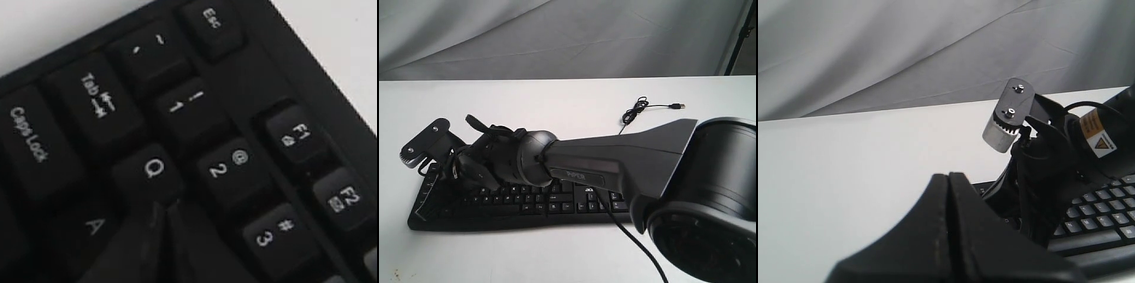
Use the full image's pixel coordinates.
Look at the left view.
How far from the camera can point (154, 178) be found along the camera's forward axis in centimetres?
14.2

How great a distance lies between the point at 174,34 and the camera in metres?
0.158

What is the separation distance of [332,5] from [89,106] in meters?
0.092

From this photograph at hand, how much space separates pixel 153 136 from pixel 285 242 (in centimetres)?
4.0

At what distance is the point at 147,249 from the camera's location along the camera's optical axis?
94 millimetres

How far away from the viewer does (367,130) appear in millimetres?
154

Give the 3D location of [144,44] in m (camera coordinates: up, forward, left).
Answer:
(0.026, 0.154, 0.012)

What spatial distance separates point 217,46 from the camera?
0.156 metres

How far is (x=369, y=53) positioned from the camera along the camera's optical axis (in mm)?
188

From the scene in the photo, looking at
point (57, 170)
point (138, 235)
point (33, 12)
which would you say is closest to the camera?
point (138, 235)

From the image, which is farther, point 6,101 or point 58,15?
point 58,15

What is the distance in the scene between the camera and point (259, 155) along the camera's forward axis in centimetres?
14.8

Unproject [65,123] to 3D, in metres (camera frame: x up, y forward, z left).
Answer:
(0.004, 0.146, 0.031)

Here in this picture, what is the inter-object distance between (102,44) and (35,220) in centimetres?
5.0

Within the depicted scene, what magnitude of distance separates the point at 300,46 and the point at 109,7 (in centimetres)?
6.0

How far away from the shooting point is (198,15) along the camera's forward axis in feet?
0.520

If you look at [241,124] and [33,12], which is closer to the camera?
[241,124]

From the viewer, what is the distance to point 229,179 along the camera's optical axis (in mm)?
144

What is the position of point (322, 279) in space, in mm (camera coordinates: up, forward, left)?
(-31, 139, -30)

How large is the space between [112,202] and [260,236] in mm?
35

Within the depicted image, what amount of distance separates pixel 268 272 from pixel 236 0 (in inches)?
2.91

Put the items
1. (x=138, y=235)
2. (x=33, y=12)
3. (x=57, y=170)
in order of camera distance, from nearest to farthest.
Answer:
(x=138, y=235) < (x=57, y=170) < (x=33, y=12)
